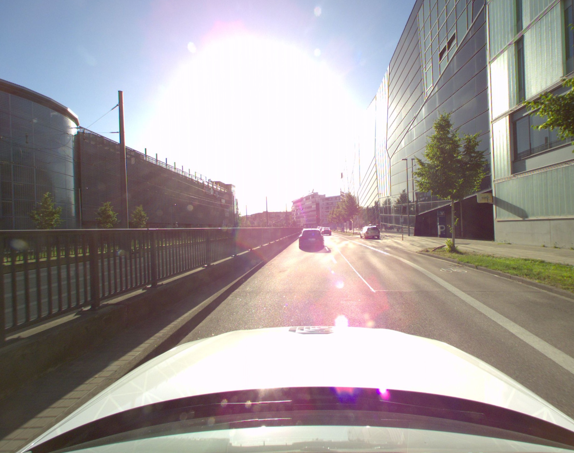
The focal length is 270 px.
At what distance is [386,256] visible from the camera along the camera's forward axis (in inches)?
490

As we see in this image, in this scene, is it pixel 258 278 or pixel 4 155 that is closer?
pixel 258 278

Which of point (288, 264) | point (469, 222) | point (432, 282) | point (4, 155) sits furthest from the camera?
point (4, 155)

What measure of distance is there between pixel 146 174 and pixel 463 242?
268ft

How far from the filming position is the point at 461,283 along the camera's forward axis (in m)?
6.48

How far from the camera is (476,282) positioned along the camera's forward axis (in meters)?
6.53

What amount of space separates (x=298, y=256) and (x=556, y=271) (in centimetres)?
939

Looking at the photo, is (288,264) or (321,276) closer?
(321,276)

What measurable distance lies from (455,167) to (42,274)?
13.9 m

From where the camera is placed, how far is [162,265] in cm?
512

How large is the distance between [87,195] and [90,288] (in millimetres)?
70193

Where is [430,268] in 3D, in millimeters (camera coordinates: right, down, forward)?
(5021, 1438, 8985)

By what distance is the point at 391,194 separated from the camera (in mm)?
36888

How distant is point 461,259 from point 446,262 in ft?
2.03

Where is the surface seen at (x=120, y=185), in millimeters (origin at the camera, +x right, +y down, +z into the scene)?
(-9719, -2419, 16531)

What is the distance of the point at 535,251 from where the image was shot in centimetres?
1038

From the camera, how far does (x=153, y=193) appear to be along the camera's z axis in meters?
80.7

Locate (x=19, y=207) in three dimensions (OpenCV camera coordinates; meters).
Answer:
(-41.54, -3.00, 45.23)

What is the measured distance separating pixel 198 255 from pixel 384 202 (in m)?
53.3

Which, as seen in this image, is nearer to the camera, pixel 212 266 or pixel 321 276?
pixel 212 266

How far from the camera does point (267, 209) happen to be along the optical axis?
66.3m

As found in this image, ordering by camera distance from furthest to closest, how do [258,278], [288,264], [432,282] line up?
[288,264], [258,278], [432,282]

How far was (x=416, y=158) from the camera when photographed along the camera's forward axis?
13241 millimetres
